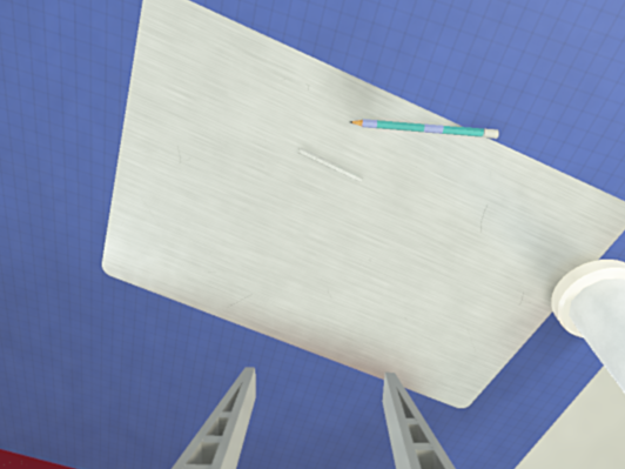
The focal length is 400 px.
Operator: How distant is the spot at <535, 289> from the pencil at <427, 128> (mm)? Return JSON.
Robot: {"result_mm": 220}
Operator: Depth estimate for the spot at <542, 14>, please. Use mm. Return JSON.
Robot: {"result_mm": 322}
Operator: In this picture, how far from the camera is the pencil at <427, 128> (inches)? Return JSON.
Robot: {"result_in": 14.3}
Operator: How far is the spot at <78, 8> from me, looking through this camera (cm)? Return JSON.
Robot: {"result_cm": 36.2}
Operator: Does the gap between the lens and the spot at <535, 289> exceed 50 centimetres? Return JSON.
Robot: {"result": false}
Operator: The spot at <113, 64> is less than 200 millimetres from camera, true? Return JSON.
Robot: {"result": false}
